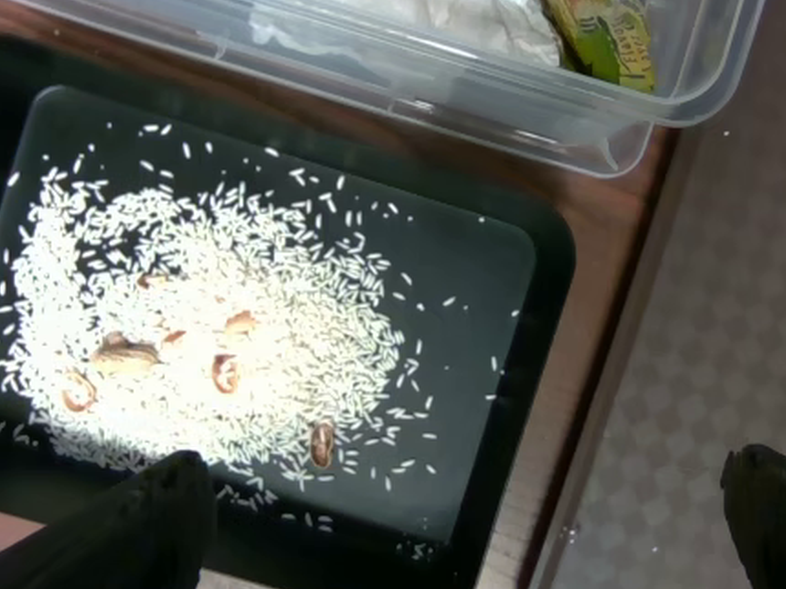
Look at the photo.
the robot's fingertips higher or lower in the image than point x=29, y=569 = higher
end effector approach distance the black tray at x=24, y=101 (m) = 0.208
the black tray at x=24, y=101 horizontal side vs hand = left
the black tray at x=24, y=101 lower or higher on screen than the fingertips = higher
